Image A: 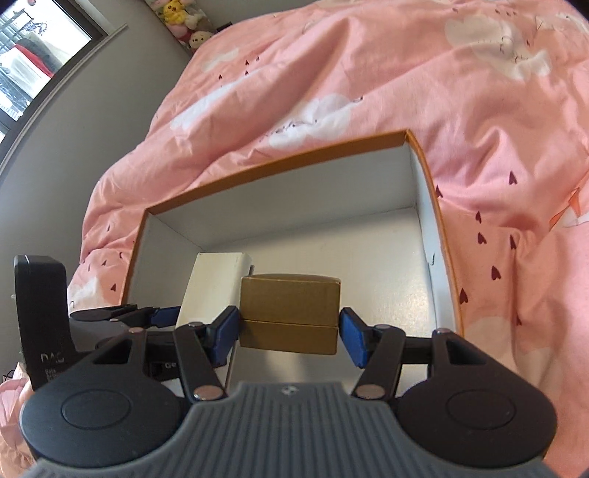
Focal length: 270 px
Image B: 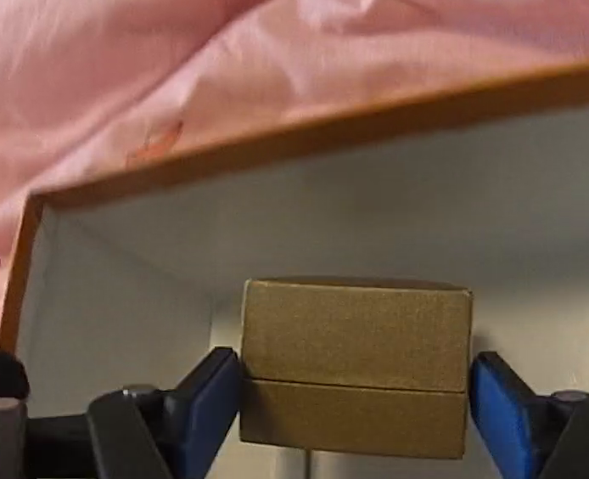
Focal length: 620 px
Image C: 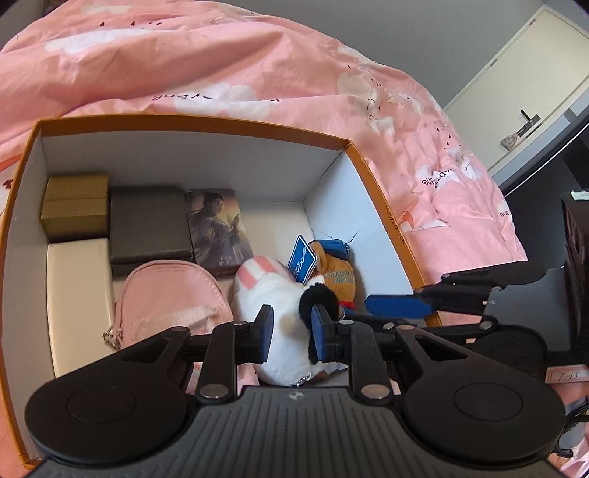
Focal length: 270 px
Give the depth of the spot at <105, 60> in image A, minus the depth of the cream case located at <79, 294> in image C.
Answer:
88.5 centimeters.
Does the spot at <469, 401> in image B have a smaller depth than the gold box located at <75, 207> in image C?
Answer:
Yes.
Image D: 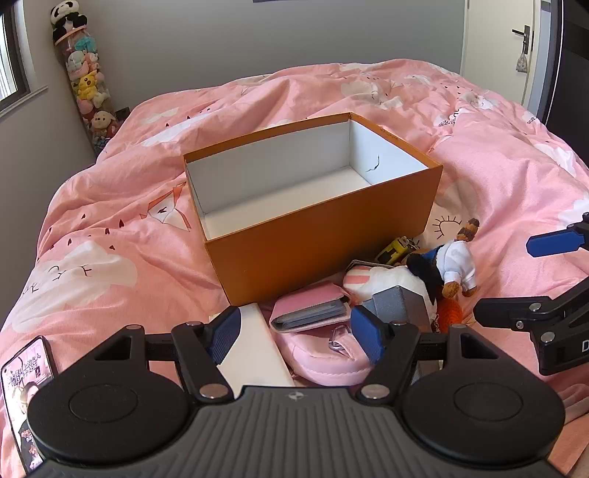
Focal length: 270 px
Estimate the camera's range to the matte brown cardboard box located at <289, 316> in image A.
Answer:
Approximately 13.2 centimeters.
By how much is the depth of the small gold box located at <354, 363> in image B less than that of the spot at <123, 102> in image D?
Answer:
146.7 centimeters.
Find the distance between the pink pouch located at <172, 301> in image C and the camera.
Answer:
Approximately 17.1 centimeters.
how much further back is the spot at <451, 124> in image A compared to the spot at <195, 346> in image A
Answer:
Approximately 15.1 centimeters.
